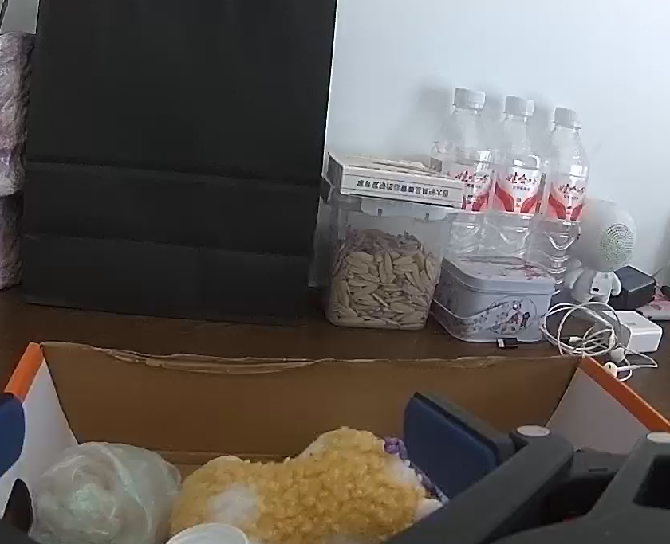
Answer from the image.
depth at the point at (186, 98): 46.0cm
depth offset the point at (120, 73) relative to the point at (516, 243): -17.4cm
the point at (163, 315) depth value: 50.2cm
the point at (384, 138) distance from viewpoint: 61.2cm
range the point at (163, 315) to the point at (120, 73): 21.2cm
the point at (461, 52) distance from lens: 59.6cm
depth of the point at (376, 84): 59.2cm
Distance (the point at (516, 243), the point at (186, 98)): 37.0cm
